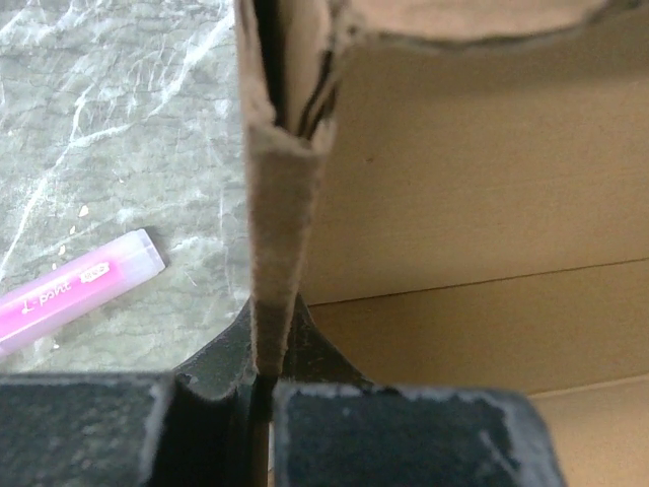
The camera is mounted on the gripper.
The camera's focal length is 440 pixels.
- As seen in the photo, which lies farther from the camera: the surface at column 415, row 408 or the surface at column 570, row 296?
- From the camera's viewpoint, the farther of the surface at column 415, row 408 and the surface at column 570, row 296 is the surface at column 570, row 296.
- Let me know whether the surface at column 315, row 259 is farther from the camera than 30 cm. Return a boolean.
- false
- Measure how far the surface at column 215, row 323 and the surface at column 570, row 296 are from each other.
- Straight-line distance, the surface at column 215, row 323 to the surface at column 570, row 296: 17.8 cm.
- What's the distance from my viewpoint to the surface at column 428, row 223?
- The depth of the surface at column 428, row 223 is 17.9 cm.
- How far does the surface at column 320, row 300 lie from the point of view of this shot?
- The distance between the lens and the surface at column 320, row 300 is 21.0 cm.
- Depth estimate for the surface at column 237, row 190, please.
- The photo places the surface at column 237, row 190 at a depth of 22.1 cm.
